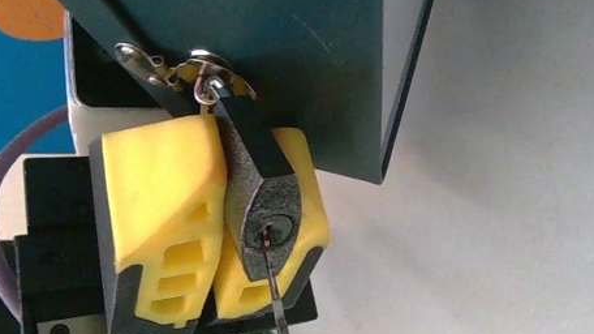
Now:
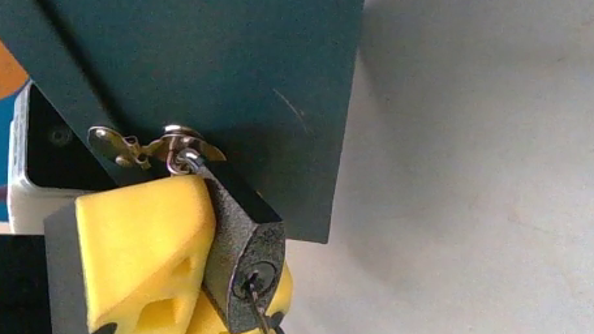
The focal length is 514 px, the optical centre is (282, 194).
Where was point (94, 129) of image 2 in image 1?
moved
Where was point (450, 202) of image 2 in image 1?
[533, 86]
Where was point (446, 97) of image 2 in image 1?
out of view
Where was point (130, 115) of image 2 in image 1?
moved
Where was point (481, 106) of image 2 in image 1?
out of view
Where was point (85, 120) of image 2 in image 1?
moved
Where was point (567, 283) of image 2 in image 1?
out of view
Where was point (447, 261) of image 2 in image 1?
[529, 149]
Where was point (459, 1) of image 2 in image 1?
out of view
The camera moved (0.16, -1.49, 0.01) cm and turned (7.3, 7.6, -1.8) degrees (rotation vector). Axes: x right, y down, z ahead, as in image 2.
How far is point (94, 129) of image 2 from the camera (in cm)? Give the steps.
Match in image 1: it moved, so can't triangulate
Depth by eye ~ 13.0 cm
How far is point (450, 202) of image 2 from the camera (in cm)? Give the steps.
Match in image 1: (533, 86)
Lens distortion: small
Corrected for the turn = (533, 86) rotated by (-7.3, -7.6, 1.8) degrees = (452, 163)
Parallax in y = 163 - 202 = -39 px
Pixels from centre = 163 - 194 = -31 px
Depth = (focal length * move down - pixels from centre * move ahead) / parallax = (514 * (-1.49) - (-31) * 0.01) / (-39) = (-765.86 - (-0.31)) / (-39) = -765.55 / (-39) = 19.6 cm
